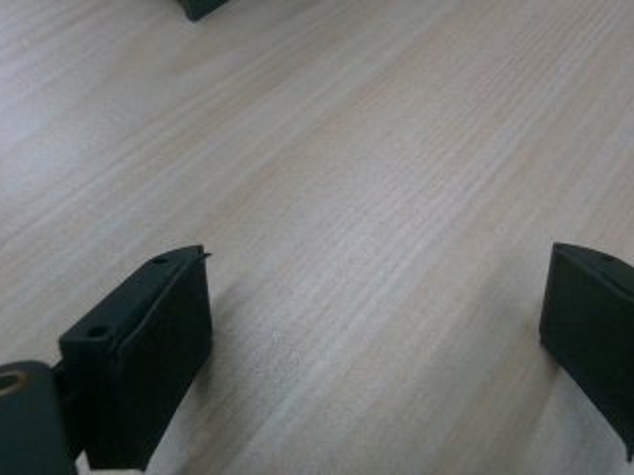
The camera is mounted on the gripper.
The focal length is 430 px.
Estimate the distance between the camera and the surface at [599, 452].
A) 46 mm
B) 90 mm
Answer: B)
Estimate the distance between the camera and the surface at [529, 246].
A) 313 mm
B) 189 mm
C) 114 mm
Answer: C)
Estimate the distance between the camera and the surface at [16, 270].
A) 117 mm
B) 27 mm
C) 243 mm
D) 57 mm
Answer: A)
